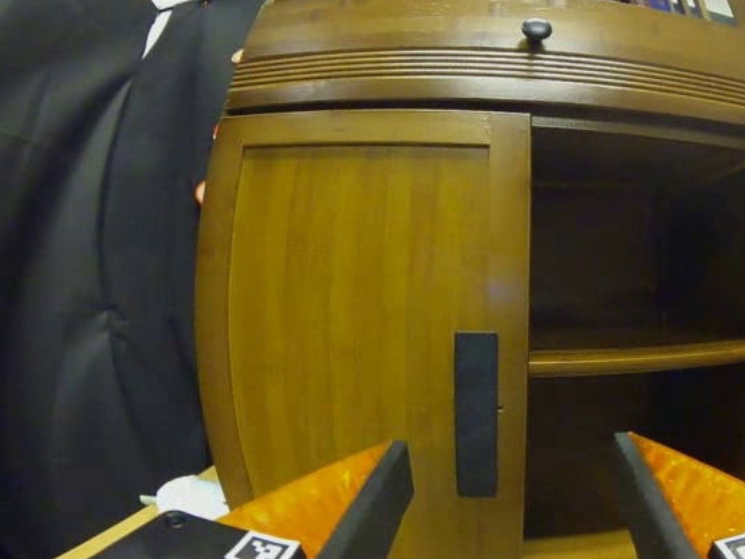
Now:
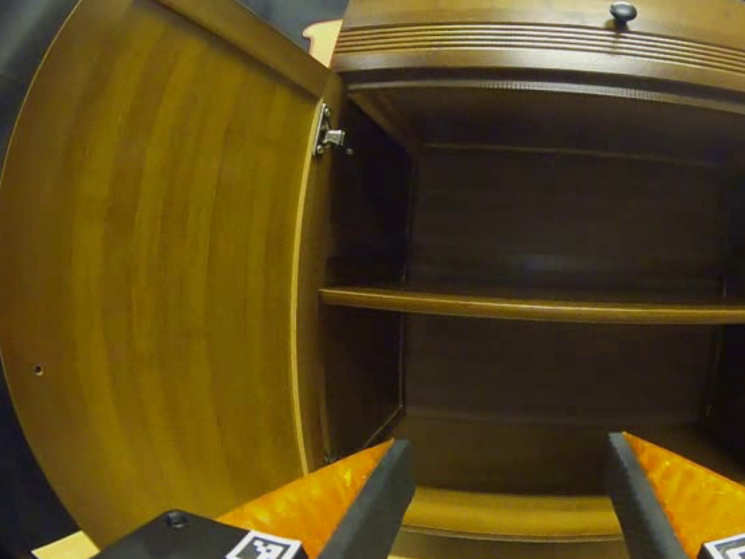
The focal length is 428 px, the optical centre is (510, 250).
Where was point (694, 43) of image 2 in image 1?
[619, 62]
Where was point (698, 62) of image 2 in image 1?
[623, 83]
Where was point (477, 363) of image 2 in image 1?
hidden
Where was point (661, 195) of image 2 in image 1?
[591, 226]
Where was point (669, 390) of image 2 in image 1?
[610, 428]
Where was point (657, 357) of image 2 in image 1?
[594, 395]
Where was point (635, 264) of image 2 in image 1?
[566, 300]
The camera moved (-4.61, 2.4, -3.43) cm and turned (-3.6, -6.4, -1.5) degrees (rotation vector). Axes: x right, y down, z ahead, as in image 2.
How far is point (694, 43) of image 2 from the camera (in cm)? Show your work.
In image 1: (619, 62)
Lens distortion: too large to triangulate
Depth by eye ≈ 36.5 cm
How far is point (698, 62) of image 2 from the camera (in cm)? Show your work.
In image 1: (623, 83)
Lens distortion: too large to triangulate
Depth by eye ≈ 36.1 cm
